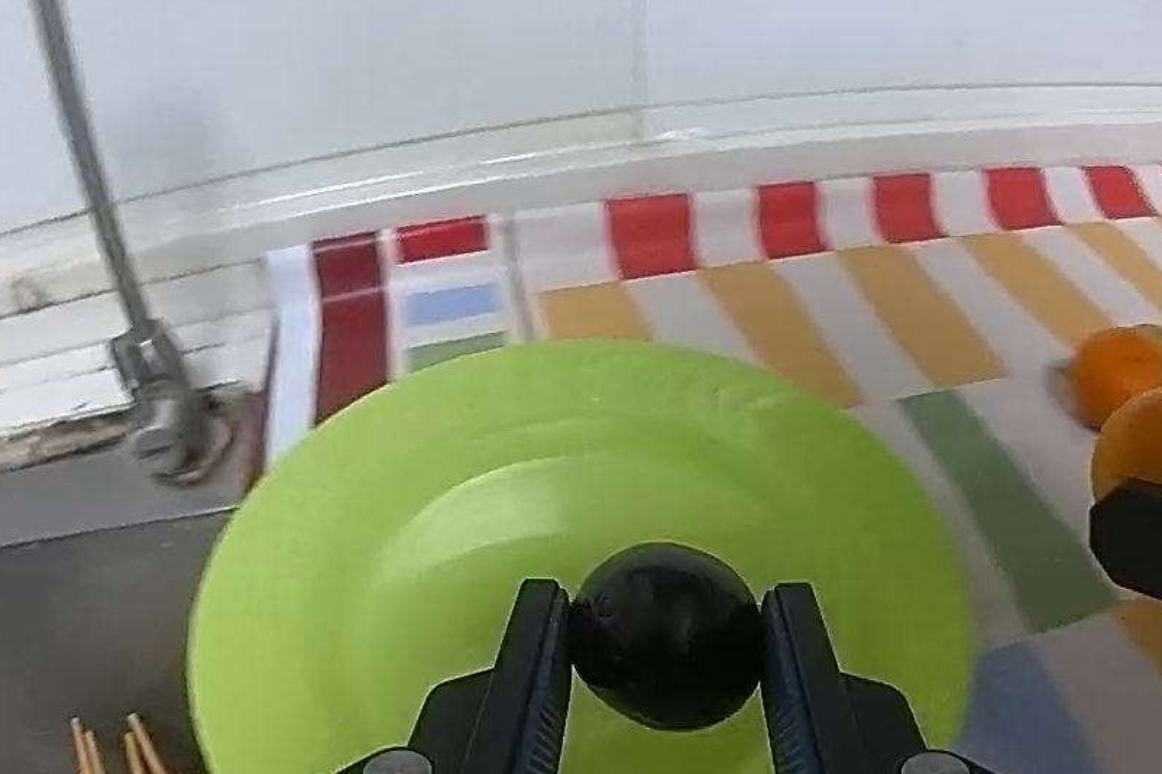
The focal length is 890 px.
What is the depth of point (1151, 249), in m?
0.43
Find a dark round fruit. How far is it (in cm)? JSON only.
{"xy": [669, 656], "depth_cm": 11.3}
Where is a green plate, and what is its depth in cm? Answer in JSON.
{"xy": [387, 544], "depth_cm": 26.3}
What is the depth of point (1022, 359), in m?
0.35
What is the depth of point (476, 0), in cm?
34.8
